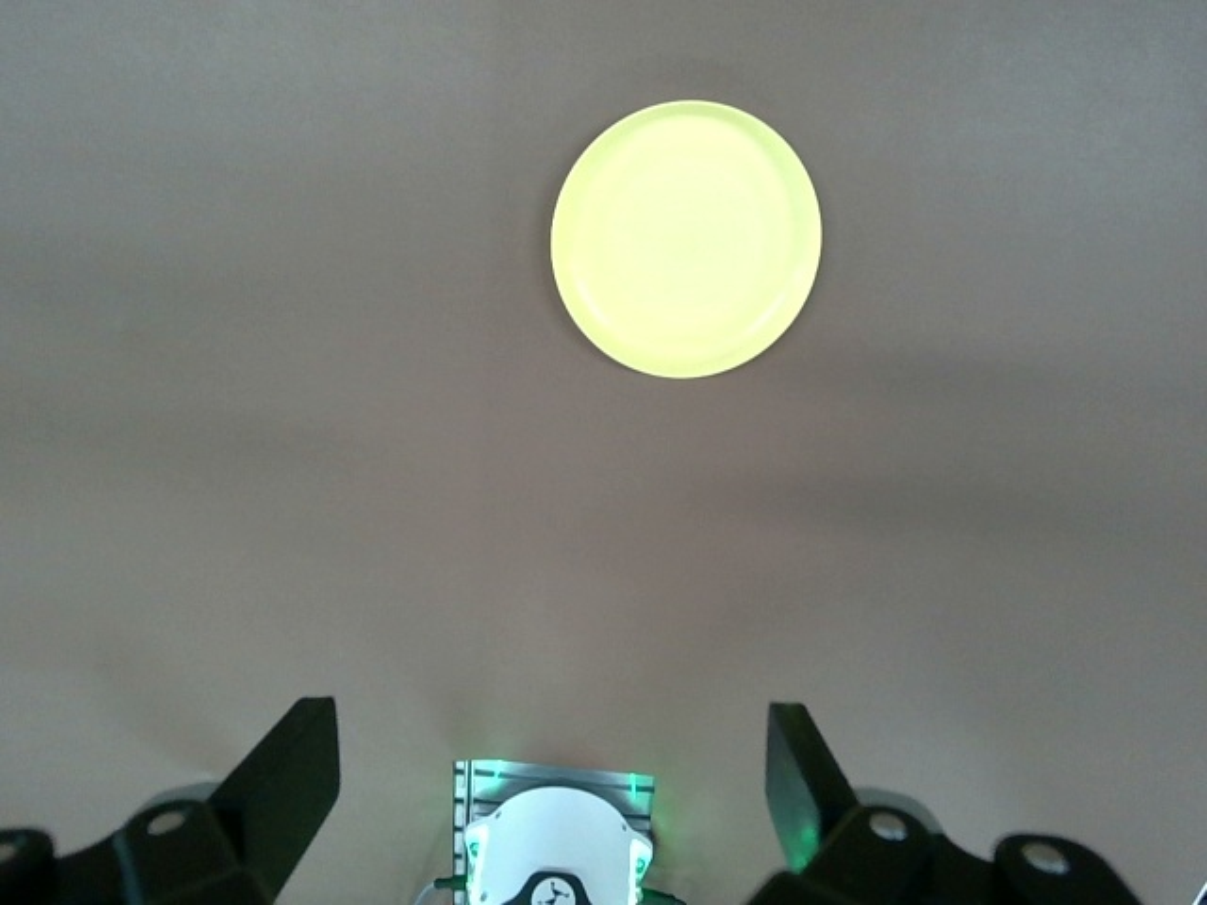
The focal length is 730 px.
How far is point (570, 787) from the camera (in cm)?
70.8
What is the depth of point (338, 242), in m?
0.521
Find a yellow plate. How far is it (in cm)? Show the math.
Location: (685, 246)
Edges: (685, 102), (685, 376)
Span in pixels = 376 - 102 = 274 px
Real span ≈ 18.5 cm
Distance = focal length × real span / span in pixels = 730 × 18.5 / 274 = 49.3 cm
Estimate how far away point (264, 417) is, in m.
0.573
